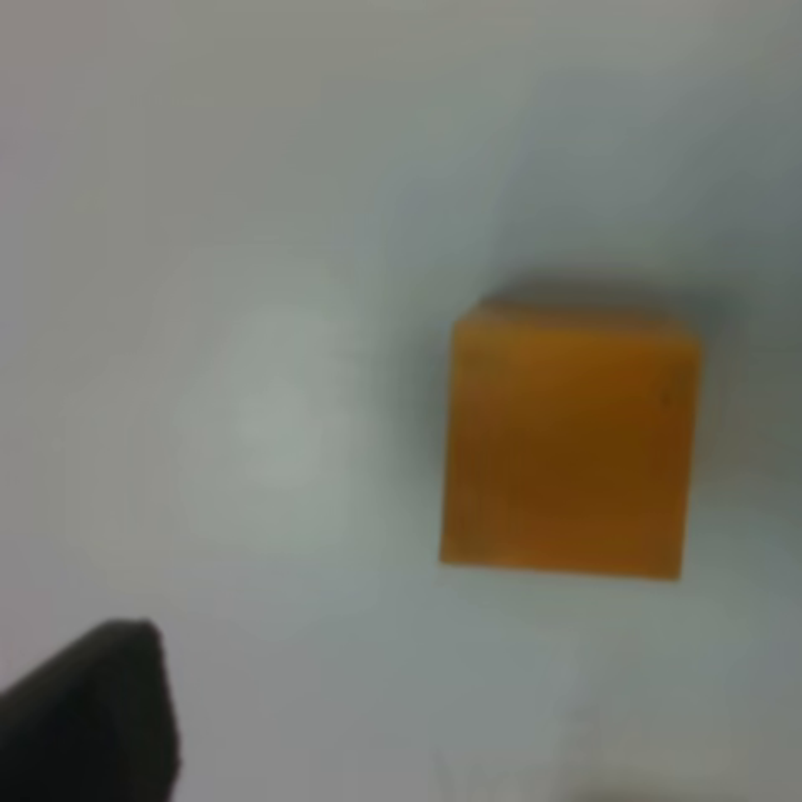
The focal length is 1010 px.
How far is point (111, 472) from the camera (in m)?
0.220
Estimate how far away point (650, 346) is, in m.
0.164
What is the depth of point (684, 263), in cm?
21.1
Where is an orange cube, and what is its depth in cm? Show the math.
Pixel: (568, 441)
Endpoints: (447, 424), (694, 442)
Size in pixels = √((694 − 447)² + (442 − 424)²) = 248 px
Actual size ≈ 4.0 cm
Depth = focal length × actual size ÷ size in pixels = 1010 × 4.0 ÷ 248 = 16.3 cm
